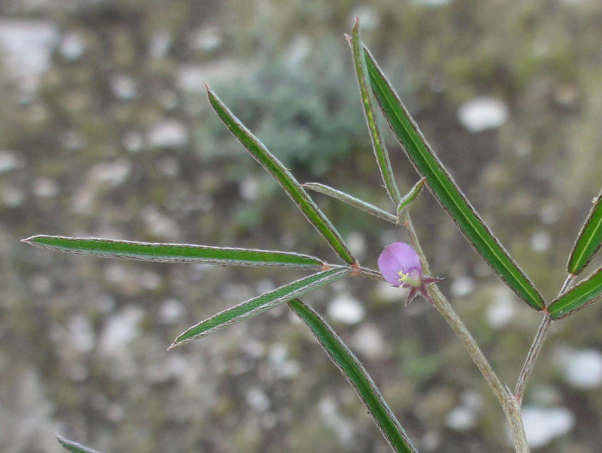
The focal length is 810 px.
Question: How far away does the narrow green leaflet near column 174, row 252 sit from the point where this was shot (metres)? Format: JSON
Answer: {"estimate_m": 0.086}

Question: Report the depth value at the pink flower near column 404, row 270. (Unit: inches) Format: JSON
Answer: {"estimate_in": 3.2}

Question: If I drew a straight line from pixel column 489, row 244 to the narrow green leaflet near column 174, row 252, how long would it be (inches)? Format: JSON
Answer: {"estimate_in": 1.3}

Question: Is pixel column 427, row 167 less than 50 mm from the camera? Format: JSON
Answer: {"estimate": false}

